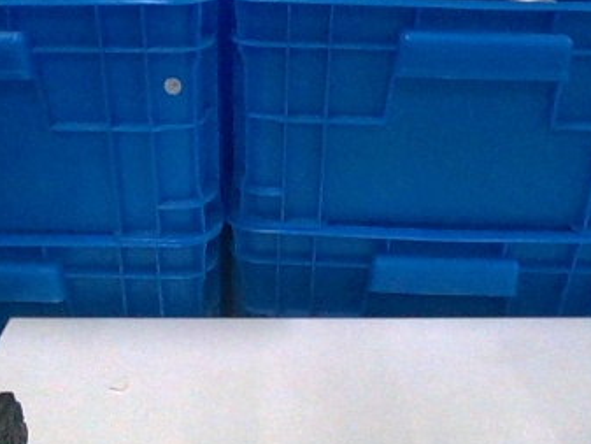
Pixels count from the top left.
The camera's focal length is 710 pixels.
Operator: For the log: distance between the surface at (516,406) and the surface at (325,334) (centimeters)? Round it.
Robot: 13 cm.
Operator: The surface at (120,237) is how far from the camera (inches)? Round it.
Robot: 19 in.
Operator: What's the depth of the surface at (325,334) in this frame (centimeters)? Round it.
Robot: 48 cm.
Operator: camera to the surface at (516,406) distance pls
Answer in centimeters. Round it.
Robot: 43 cm.
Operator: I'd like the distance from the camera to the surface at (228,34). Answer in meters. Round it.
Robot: 0.46 m.
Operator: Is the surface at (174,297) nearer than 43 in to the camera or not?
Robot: Yes.
